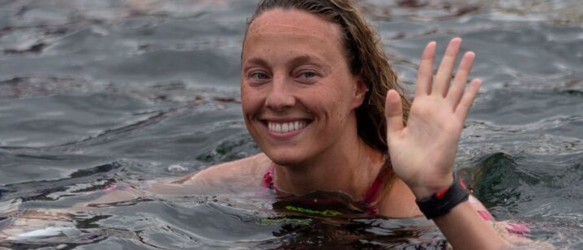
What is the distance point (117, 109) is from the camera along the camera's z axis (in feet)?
28.2

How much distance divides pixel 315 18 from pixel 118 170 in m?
2.22

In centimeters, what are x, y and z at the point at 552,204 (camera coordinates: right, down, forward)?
(134, 40, 644)

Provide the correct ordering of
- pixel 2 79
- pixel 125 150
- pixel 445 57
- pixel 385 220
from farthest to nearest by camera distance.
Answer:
1. pixel 2 79
2. pixel 125 150
3. pixel 385 220
4. pixel 445 57

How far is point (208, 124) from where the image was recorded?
323 inches

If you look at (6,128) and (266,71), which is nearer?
(266,71)

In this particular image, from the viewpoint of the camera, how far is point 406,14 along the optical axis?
10862 millimetres

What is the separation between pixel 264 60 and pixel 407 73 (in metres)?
3.96

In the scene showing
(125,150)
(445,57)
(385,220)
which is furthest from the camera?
(125,150)

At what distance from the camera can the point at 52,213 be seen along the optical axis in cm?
603

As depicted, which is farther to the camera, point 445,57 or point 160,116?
point 160,116

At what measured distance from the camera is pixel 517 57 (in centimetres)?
936

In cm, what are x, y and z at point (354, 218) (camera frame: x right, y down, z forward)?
(29, 44, 588)

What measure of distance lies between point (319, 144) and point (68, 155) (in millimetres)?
2578

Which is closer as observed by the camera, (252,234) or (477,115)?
(252,234)

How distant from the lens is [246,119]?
550cm

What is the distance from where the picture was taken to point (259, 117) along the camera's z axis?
17.8 ft

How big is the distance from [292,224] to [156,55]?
407 cm

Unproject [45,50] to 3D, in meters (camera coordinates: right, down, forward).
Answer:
(-1.94, -0.59, 9.98)

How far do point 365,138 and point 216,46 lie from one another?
13.6ft

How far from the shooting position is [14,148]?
25.3ft

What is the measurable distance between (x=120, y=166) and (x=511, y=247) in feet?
9.34

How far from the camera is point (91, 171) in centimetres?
725
